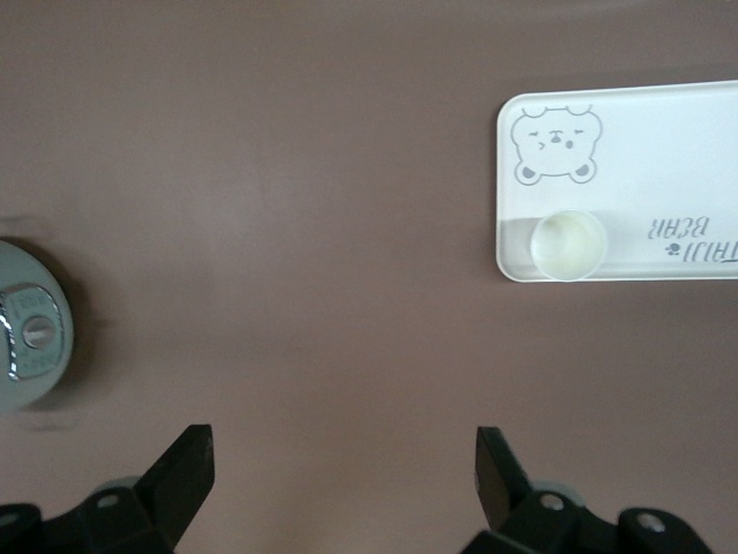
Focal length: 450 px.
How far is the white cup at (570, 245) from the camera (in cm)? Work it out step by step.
Real size ≈ 8.9 cm
Opposite edges: (531, 245), (607, 245)
Size in pixels = 607 - 531 = 76 px
Depth = focal length · real size / size in pixels = 450 · 8.9 / 76 = 52.7 cm
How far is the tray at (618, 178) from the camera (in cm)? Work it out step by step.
Real size ≈ 22.2 cm
Opposite edges: (616, 89), (619, 280)
Size in pixels = √((619 - 616)² + (280 - 89)²) = 191 px
Depth = focal length · real size / size in pixels = 450 · 22.2 / 191 = 52.3 cm
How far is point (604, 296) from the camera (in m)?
0.547
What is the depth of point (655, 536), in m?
0.091
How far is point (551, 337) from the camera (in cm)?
56.3
